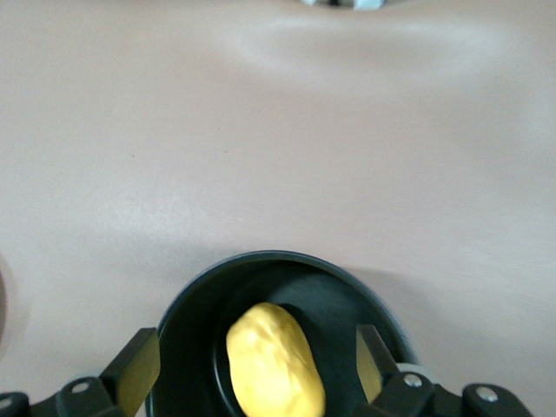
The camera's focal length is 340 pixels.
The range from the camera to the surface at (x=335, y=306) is 26.9 centimetres.
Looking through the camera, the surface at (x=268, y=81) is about 32.6 centimetres away.
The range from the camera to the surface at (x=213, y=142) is 33.1 centimetres.
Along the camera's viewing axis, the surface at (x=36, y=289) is 35.8 centimetres out.
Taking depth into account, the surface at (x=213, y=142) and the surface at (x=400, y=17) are 20.8 centimetres apart.
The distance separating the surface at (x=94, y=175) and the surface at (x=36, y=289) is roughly 13.8 centimetres.
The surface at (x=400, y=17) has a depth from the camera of 30.3 centimetres.
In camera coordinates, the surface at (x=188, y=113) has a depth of 34.3 centimetres.
